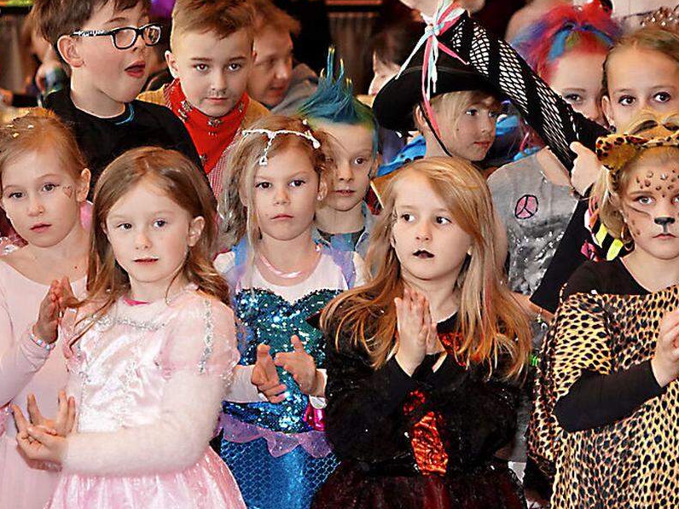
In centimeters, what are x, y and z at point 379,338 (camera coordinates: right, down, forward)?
(10, 21, 340)

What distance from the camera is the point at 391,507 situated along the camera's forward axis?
3327mm

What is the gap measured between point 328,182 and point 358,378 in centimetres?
86

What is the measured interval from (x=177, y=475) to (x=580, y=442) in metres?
0.96

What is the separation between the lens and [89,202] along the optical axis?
4.20 meters

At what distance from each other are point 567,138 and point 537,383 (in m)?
0.75

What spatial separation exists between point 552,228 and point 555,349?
3.00 feet

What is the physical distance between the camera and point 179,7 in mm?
4887

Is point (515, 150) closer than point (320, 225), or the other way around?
point (320, 225)

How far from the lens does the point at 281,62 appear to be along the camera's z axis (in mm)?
5850

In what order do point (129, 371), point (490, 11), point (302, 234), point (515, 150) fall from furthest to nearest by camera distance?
1. point (490, 11)
2. point (515, 150)
3. point (302, 234)
4. point (129, 371)

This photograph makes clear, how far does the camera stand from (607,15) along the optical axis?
14.8 ft

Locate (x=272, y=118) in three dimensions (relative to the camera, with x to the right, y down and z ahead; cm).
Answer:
(-20, -40, 405)

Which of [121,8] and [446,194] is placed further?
[121,8]

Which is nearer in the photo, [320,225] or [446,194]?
[446,194]

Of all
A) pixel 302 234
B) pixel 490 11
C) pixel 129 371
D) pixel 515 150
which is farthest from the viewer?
pixel 490 11

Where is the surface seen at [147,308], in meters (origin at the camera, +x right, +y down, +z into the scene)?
(-0.48, 0.13, 3.42)

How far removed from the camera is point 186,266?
3518 mm

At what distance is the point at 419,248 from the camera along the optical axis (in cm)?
341

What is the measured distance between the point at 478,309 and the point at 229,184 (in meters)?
0.96

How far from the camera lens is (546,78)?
170 inches

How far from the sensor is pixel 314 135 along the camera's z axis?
403 cm

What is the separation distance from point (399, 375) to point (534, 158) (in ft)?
4.06
